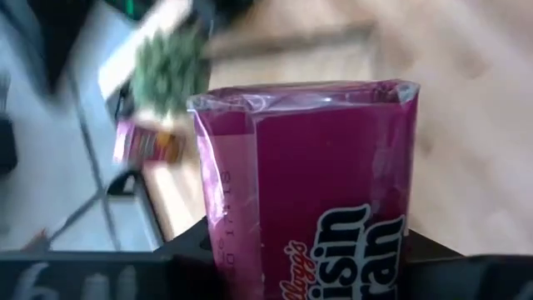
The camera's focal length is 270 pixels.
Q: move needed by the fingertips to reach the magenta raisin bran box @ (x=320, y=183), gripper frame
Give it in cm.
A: right 0.0 cm, up 3.1 cm and back 4.8 cm
